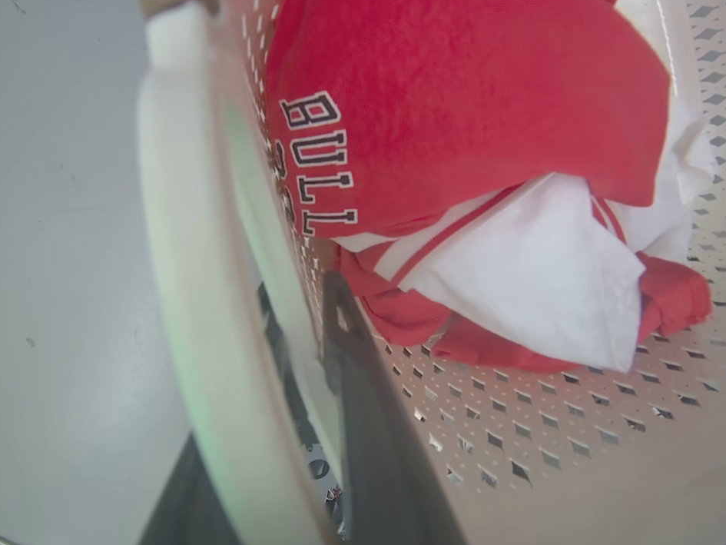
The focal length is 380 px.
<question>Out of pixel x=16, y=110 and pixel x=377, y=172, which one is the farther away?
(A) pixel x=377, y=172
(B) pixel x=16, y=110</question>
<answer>(B) pixel x=16, y=110</answer>
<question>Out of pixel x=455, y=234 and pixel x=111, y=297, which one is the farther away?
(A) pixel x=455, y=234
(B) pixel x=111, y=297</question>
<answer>(B) pixel x=111, y=297</answer>
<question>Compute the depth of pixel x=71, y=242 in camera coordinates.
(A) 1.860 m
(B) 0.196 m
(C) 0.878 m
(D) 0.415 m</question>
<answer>(D) 0.415 m</answer>
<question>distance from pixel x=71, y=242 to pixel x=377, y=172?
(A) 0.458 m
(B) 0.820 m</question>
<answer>(A) 0.458 m</answer>
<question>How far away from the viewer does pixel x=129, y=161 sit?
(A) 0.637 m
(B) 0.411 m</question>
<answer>(B) 0.411 m</answer>
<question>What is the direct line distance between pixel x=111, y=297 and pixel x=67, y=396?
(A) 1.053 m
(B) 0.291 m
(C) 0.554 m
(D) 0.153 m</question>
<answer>(D) 0.153 m</answer>
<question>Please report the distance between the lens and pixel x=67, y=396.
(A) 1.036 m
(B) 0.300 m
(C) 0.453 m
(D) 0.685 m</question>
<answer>(C) 0.453 m</answer>
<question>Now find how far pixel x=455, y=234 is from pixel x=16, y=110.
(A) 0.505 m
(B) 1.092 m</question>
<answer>(A) 0.505 m</answer>
